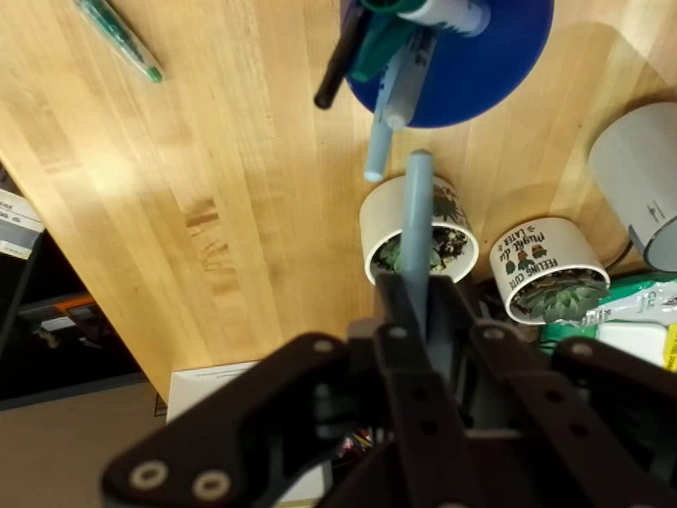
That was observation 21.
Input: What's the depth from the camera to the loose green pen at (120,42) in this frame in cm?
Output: 27.4 cm.
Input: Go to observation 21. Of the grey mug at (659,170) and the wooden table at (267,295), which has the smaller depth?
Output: The grey mug.
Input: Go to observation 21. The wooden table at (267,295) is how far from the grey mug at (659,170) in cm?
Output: 31.5 cm.
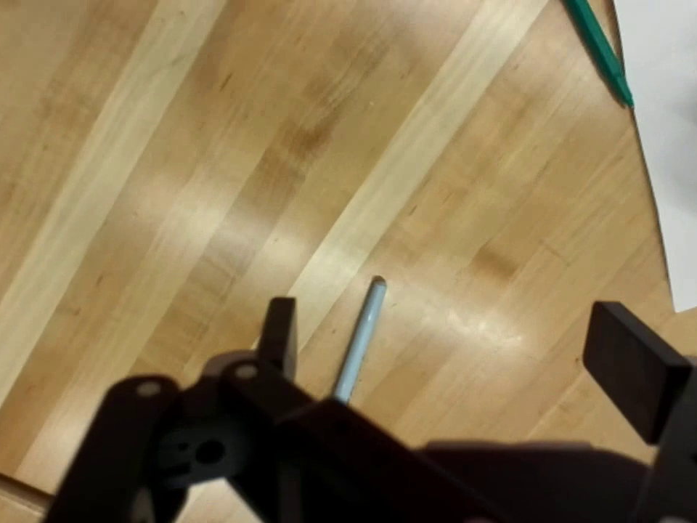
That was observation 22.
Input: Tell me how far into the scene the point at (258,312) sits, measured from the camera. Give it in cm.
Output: 31.2 cm.
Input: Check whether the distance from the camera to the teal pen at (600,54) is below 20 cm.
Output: No.
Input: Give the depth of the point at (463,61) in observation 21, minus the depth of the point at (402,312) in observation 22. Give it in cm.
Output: -9.8 cm.
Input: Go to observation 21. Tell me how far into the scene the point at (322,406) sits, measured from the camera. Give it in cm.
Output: 11.7 cm.
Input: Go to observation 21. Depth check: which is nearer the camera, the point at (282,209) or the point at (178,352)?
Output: The point at (282,209).
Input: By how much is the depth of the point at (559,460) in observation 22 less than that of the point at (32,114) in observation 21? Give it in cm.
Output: 22.2 cm.
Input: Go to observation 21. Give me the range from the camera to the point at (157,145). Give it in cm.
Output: 34.0 cm.
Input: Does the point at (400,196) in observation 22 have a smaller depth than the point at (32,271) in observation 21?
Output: Yes.
